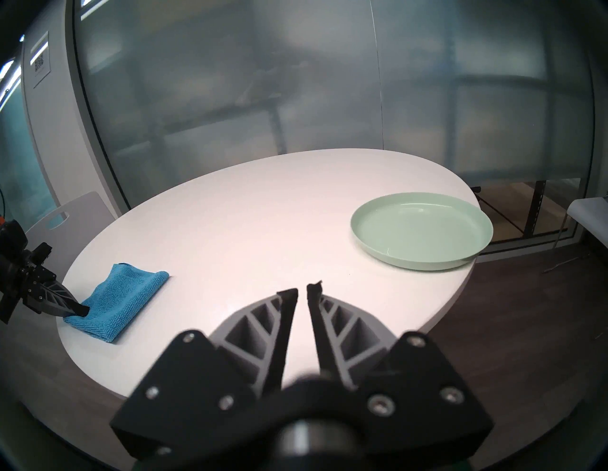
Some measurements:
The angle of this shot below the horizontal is 31 degrees.
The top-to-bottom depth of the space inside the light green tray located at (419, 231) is 2 centimetres.
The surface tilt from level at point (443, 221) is 4 degrees.
